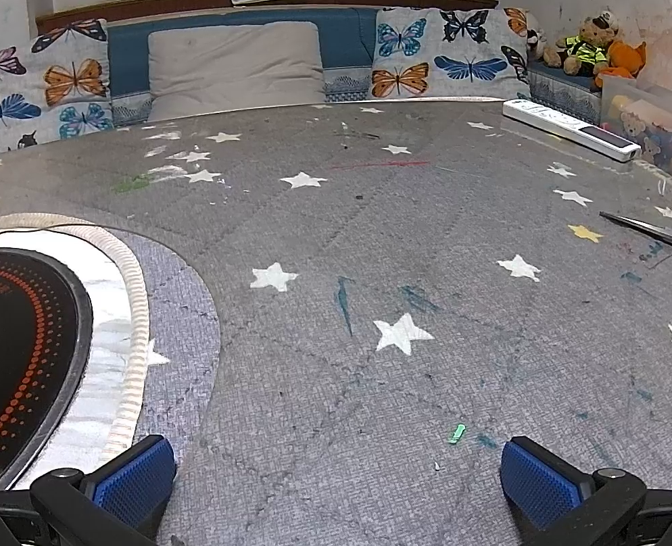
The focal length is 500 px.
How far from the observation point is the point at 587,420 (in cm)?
16.8

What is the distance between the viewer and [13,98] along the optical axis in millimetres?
1362

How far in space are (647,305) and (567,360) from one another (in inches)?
3.14

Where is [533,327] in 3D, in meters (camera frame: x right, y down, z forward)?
(0.090, 0.024, 0.217)

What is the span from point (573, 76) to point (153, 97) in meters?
1.551

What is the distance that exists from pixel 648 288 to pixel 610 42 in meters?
1.857

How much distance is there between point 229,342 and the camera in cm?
20.7

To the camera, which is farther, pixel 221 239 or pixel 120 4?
pixel 120 4

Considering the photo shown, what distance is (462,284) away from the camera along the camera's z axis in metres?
0.246

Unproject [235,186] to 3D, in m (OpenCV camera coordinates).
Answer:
(-0.069, -0.061, 0.343)

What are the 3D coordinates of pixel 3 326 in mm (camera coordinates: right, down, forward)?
(-170, 23, 217)

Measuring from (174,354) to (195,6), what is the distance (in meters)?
2.026

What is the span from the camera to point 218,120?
1.617 feet

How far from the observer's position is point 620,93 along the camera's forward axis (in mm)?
1396

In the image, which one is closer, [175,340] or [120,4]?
[175,340]

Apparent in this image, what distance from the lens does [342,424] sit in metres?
0.170

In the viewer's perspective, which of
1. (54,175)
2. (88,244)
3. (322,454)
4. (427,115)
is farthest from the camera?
(427,115)

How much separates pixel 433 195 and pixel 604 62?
177.7 cm

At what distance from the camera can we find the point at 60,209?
322 millimetres

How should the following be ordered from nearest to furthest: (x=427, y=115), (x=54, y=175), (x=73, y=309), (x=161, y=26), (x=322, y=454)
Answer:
(x=322, y=454) < (x=73, y=309) < (x=54, y=175) < (x=427, y=115) < (x=161, y=26)

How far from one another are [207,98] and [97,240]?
4.736ft

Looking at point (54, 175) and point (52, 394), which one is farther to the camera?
point (54, 175)

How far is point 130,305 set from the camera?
0.756ft
